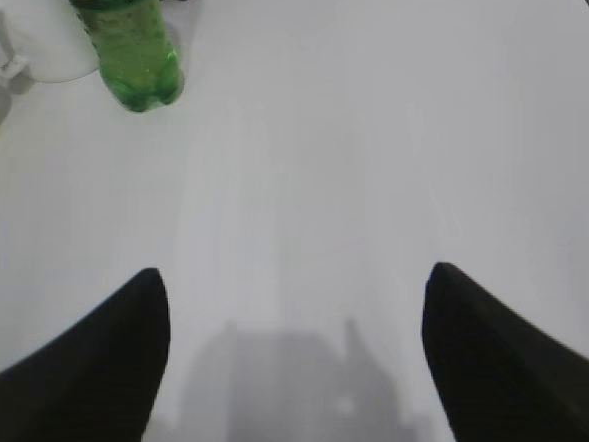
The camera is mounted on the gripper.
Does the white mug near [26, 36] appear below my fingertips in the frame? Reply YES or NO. NO
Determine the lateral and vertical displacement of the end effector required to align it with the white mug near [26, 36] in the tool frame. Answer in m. left 0.191 m, up 0.035 m
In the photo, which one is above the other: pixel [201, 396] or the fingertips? the fingertips
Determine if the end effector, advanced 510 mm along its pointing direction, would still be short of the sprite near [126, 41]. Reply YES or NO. NO
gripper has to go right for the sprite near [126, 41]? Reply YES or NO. NO
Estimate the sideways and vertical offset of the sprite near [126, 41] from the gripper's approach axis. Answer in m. left 0.108 m, up 0.035 m
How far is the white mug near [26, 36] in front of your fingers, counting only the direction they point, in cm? 28.0 cm
